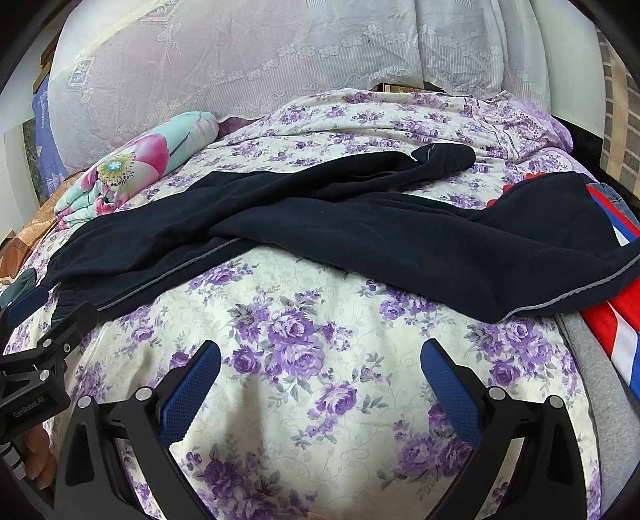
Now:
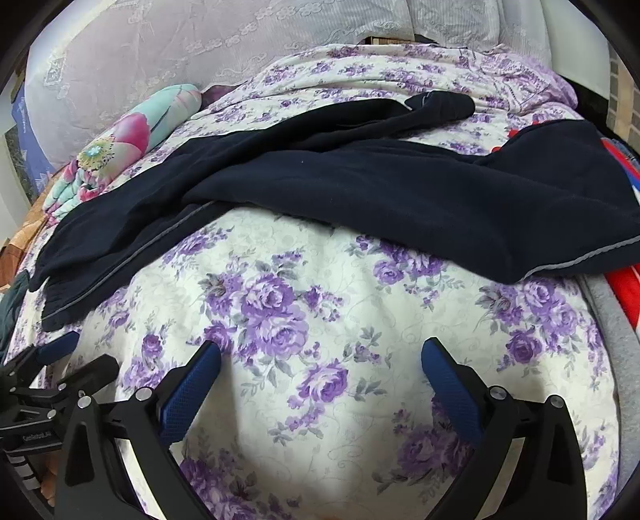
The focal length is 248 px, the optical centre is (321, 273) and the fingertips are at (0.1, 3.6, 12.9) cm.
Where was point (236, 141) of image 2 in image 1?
[261, 184]
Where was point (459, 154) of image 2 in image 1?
[457, 207]
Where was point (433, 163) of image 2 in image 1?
[434, 218]
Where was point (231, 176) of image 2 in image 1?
[259, 218]
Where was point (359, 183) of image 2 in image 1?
[371, 236]
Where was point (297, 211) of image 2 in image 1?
[317, 256]
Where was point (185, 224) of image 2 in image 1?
[212, 255]
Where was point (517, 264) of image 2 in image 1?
[500, 306]
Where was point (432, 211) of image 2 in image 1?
[431, 262]
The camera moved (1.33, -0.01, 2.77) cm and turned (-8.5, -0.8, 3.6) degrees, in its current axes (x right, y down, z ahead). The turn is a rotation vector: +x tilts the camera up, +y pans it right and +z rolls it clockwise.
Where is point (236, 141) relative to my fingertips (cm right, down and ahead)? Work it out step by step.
Match in image 1: (261, 184)
Lens distortion: too large to triangulate
Estimated depth: about 19.9 cm
Right of the camera: about -8.0 cm
Down from the camera: about -12.4 cm
Offset = (right, down, depth) - fingertips = (-8.0, -12.4, 19.9) - (0.1, 3.6, 12.9) = (-8.1, -16.0, 7.0) cm
Between the fingers? no
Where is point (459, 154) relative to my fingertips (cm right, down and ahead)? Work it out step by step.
Match in image 1: (457, 207)
Lens distortion: too large to triangulate
Estimated depth: about 18.3 cm
Right of the camera: about 12.7 cm
Down from the camera: about -11.0 cm
Offset = (right, down, depth) - fingertips = (12.7, -11.0, 18.3) - (0.1, 3.6, 12.9) = (12.6, -14.6, 5.4) cm
Between the fingers? no
